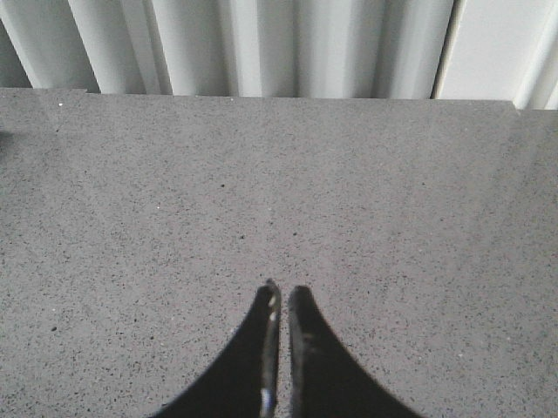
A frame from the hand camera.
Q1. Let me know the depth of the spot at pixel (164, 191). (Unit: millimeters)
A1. 539 mm

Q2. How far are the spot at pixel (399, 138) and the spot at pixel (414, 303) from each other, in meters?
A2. 0.27 m

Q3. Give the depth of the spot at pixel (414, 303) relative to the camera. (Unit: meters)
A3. 0.42 m

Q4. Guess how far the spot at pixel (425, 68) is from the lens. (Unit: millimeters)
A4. 643 mm

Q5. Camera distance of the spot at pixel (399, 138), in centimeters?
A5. 60 cm

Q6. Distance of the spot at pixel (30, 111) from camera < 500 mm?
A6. No

